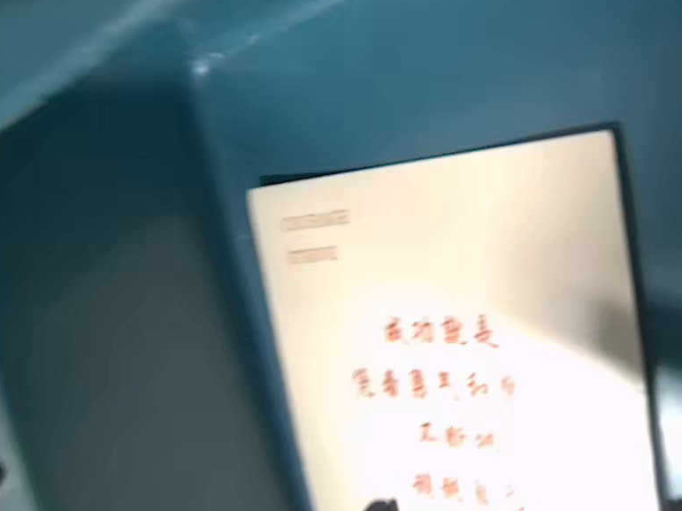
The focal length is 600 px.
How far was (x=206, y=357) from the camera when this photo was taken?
0.168 m

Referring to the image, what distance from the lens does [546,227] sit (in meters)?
0.118

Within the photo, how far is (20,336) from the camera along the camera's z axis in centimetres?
14.4

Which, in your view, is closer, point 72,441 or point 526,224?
point 526,224

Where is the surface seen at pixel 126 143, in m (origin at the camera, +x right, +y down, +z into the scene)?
(-0.048, -0.026, 0.158)

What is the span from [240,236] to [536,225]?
0.085 metres

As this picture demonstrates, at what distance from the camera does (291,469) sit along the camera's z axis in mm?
181

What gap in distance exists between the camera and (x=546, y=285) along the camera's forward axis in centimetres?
12.1

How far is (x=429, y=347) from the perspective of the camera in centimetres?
14.5

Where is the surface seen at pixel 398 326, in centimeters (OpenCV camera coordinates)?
(1.6, 1.6, 14.9)

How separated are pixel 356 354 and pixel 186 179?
2.37 inches

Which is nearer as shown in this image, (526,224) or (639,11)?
(639,11)

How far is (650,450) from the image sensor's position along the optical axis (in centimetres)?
11.5

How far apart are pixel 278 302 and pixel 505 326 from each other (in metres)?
0.067

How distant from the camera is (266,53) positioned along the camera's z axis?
0.155 meters

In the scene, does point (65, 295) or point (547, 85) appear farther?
point (65, 295)

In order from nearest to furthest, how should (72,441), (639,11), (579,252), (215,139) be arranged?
1. (639,11)
2. (579,252)
3. (72,441)
4. (215,139)

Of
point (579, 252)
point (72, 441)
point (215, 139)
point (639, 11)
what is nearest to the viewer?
point (639, 11)

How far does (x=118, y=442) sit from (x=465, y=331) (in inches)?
3.15

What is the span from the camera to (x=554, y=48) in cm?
10.6

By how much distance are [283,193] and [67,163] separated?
46mm

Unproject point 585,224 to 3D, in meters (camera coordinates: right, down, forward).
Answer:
(0.049, -0.006, 0.112)

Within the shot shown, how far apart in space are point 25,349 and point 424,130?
9.1 cm
